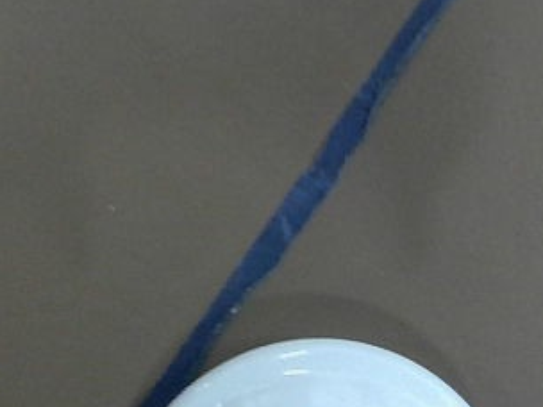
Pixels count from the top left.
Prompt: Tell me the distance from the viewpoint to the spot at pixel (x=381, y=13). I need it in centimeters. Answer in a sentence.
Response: The range from the camera to the spot at pixel (x=381, y=13) is 23.1cm.

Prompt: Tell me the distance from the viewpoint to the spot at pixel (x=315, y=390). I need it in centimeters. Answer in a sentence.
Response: The range from the camera to the spot at pixel (x=315, y=390) is 23.5cm.

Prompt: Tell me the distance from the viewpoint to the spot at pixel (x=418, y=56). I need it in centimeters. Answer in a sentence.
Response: The range from the camera to the spot at pixel (x=418, y=56) is 23.1cm.

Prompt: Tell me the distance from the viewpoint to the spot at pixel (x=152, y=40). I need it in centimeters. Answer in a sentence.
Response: The range from the camera to the spot at pixel (x=152, y=40) is 23.6cm.

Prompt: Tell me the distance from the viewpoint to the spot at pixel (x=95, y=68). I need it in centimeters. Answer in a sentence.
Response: The range from the camera to the spot at pixel (x=95, y=68) is 23.8cm.

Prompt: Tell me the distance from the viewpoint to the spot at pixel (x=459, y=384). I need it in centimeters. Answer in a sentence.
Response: The range from the camera to the spot at pixel (x=459, y=384) is 23.5cm.

